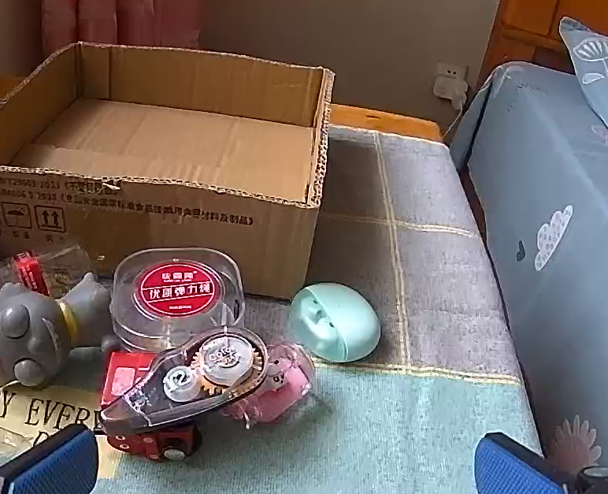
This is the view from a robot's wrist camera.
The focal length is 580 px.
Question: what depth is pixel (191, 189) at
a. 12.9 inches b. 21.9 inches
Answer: a.

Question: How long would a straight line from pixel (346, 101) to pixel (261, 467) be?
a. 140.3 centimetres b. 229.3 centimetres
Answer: a.

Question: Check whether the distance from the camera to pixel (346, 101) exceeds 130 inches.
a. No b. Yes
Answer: a.

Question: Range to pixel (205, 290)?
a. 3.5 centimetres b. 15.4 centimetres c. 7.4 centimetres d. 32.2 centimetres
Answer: d.

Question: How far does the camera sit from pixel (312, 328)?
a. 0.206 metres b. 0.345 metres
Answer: b.

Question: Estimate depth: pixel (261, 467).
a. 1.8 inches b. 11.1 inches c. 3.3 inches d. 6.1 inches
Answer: b.

